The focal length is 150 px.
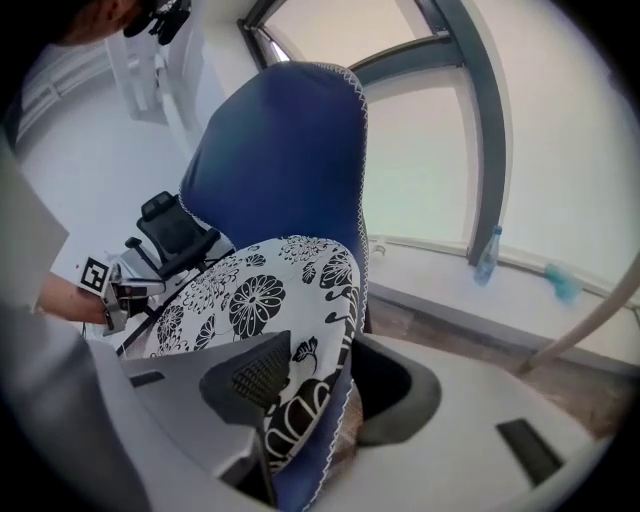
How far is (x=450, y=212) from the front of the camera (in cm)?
55.5

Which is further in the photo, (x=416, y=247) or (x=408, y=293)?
(x=416, y=247)

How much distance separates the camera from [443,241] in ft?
2.09

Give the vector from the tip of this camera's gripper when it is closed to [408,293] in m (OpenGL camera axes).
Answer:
(0.355, -0.092, -0.445)

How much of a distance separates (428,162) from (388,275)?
527mm

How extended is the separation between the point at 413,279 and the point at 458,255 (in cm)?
27.4

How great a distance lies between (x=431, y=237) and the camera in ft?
2.27

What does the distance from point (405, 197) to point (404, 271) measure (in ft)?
1.19

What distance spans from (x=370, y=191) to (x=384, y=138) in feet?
0.93

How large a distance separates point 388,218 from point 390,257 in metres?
0.23

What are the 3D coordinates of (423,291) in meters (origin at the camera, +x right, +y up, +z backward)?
(0.404, -0.136, -0.529)

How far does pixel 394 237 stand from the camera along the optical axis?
81.4cm

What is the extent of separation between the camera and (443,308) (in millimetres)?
459

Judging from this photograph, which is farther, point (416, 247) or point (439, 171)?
point (416, 247)

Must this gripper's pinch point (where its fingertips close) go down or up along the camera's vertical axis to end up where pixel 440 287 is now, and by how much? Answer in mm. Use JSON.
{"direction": "down", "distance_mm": 67}

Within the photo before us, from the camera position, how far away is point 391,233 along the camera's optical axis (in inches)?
33.55

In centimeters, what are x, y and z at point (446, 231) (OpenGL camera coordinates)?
(61.3, 12.9, -61.5)

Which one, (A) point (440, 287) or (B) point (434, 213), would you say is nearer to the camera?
(A) point (440, 287)

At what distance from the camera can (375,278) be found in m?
0.68

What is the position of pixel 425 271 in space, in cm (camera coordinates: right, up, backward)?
(45.9, -6.2, -59.2)

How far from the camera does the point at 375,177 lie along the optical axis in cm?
69.2

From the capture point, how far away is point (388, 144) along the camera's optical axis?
21.44 inches

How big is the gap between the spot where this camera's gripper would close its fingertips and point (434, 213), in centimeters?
78.8

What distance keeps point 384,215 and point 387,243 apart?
6.35 inches
